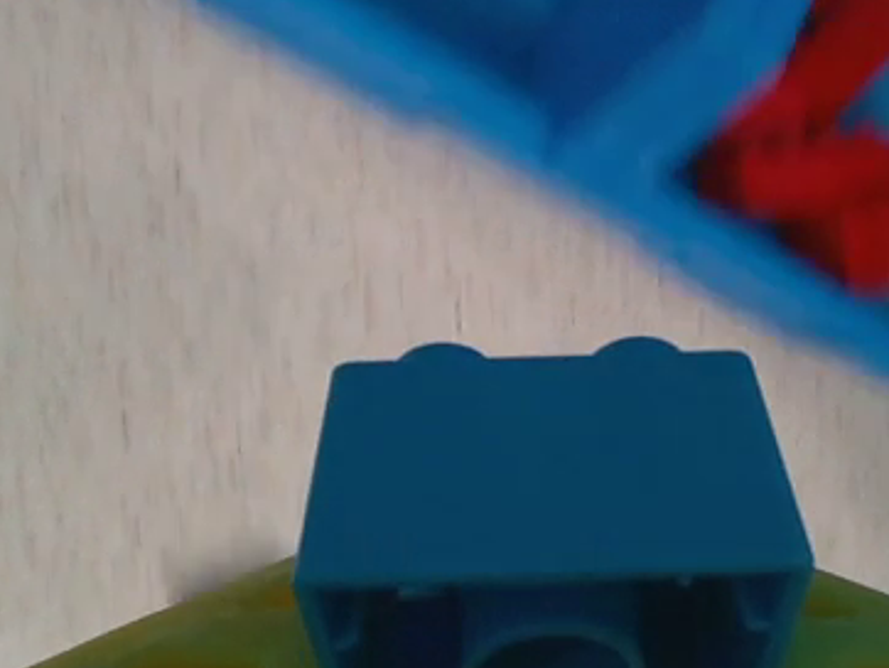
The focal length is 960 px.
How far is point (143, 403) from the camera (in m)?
0.276
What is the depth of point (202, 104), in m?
0.279
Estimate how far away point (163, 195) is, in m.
0.276
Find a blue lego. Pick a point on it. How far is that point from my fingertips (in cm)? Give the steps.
Where the fingertips would meet: pixel (553, 607), depth: about 9.3 cm
Blue lego: pixel (553, 566), depth: about 5.9 cm
Forward = object depth - fingertip depth = 5.9 - 9.3 = -3.4 cm
Right of the fingertips: about 0.0 cm
Down from the fingertips: about -1.5 cm
Straight-line distance = sqrt(forward^2 + right^2 + down^2) = sqrt((-3.4)^2 + 0.0^2 + (-1.5)^2) = 3.7 cm
